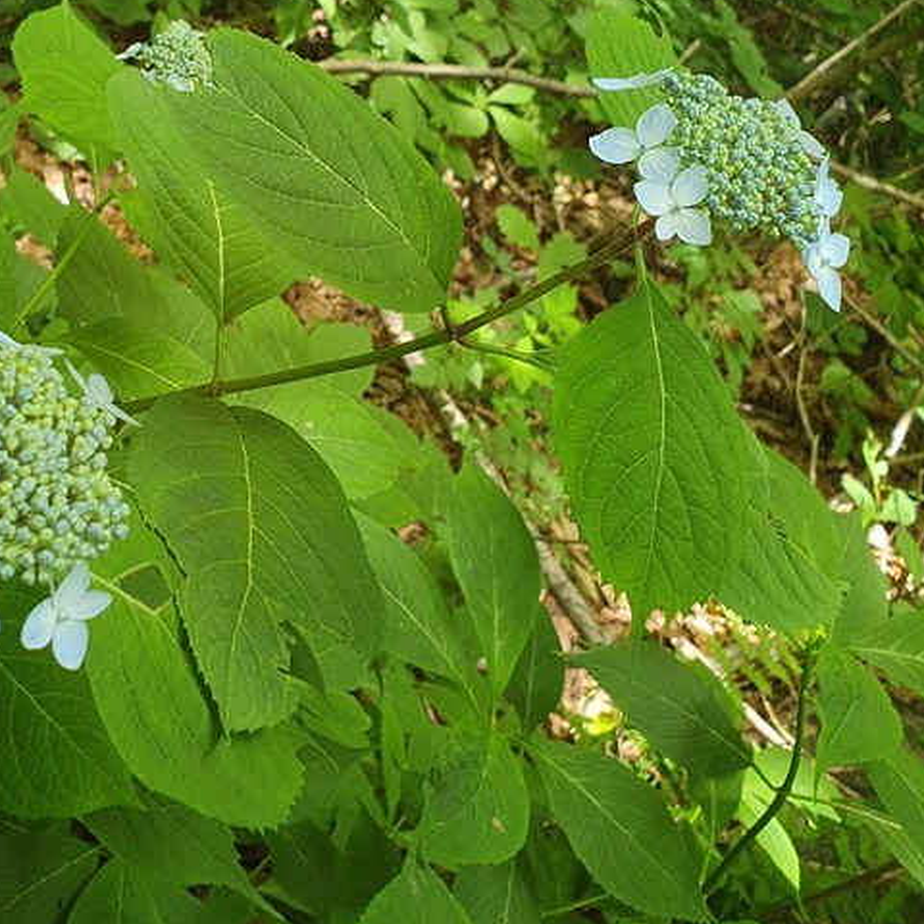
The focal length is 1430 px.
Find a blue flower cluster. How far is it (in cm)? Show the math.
Location: (730, 170)
Endpoints: (597, 85), (847, 241)
Apparent span = √((847 − 597)² + (241 − 85)²) = 295 px
Real span ≈ 9.5 cm
Depth = focal length × real span ÷ apparent span = 1430 × 9.5 ÷ 295 = 46.1 cm
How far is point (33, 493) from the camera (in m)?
0.391
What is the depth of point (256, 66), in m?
0.438
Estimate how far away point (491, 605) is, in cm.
65.1
